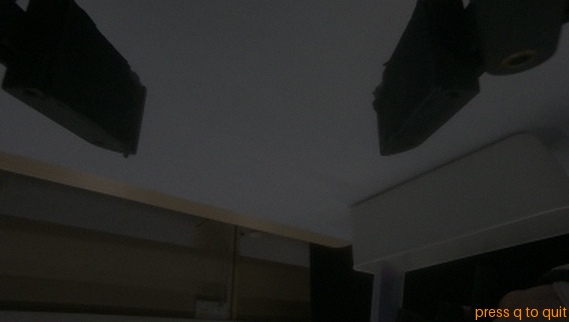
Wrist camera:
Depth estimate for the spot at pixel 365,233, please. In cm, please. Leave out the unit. 45.9
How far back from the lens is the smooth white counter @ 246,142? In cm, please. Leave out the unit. 35.3
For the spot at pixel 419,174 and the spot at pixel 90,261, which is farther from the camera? spot at pixel 90,261
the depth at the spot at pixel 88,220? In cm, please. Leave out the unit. 210.8
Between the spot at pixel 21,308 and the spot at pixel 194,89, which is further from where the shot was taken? spot at pixel 21,308
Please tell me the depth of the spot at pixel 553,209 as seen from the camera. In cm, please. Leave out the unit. 29.5
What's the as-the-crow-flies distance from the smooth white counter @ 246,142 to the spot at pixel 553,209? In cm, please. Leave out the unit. 31.0
